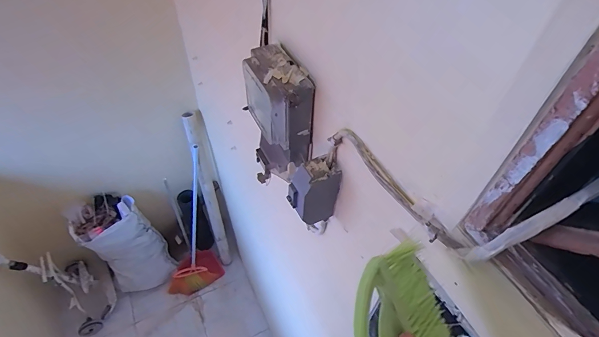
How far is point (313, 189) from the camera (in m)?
0.524
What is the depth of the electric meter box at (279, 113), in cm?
58.7
